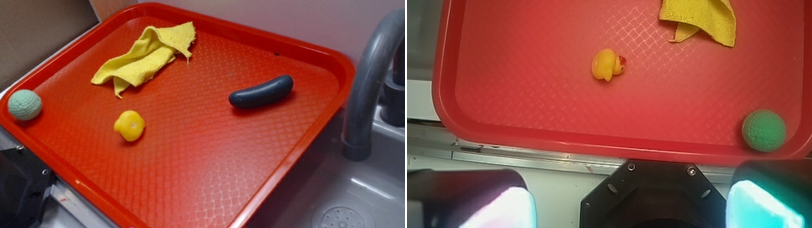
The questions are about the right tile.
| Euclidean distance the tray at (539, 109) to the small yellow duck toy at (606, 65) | 8.6 cm |
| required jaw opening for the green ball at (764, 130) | 4.2 cm |
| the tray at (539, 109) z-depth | 28.2 cm |
